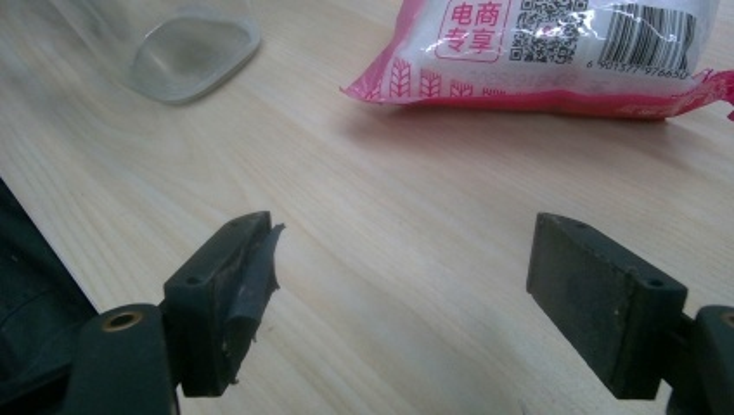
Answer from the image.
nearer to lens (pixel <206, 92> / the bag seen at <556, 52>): The bag seen at <556, 52>.
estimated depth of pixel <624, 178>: 14.8 centimeters.
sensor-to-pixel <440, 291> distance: 13.2 centimeters.
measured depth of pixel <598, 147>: 15.7 centimeters.
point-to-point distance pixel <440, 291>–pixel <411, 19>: 11.1 centimeters.
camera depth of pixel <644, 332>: 6.5 centimeters.
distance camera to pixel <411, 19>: 15.7 centimeters.
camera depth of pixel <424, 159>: 16.1 centimeters.
